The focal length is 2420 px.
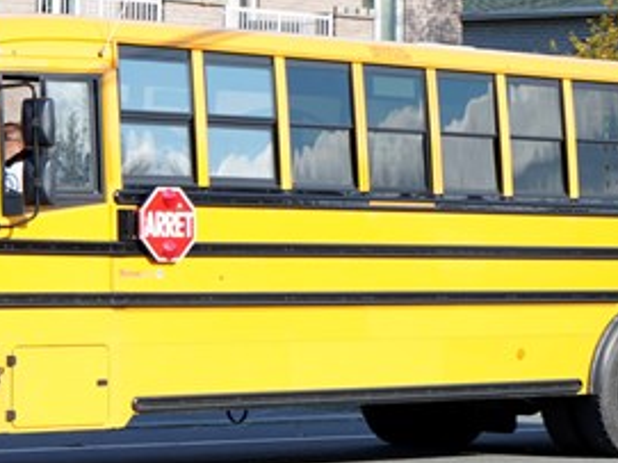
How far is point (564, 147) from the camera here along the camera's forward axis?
1763 cm

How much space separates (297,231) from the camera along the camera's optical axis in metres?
15.5

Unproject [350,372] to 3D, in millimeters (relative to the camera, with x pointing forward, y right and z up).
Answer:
(15856, 267, -921)

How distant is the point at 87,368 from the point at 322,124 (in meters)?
2.59

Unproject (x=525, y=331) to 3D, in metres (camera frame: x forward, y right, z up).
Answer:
(17.13, 1.52, -0.70)

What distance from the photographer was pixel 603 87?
59.3 feet

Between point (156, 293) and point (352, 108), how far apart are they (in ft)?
7.10

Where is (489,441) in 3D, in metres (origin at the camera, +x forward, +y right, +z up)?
(19.78, 1.46, -1.70)

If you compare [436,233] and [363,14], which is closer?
[436,233]

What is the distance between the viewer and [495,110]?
17133 millimetres

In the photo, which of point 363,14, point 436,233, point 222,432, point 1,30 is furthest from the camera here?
point 363,14

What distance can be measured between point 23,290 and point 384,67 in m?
3.52

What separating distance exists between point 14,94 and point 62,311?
130 cm

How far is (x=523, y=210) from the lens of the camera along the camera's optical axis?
17.2m

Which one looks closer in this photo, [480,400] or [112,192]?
[112,192]

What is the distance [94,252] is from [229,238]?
41.8 inches

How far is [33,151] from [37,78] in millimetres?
543

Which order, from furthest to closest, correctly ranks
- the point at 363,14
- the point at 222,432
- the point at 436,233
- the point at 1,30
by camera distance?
the point at 363,14 → the point at 222,432 → the point at 436,233 → the point at 1,30

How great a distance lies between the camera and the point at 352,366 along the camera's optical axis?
1587 centimetres

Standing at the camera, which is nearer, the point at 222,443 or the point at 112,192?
the point at 112,192

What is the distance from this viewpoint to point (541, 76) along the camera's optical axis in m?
17.6

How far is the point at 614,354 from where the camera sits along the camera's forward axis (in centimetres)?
1763

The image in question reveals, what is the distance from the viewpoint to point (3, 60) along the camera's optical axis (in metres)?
14.0
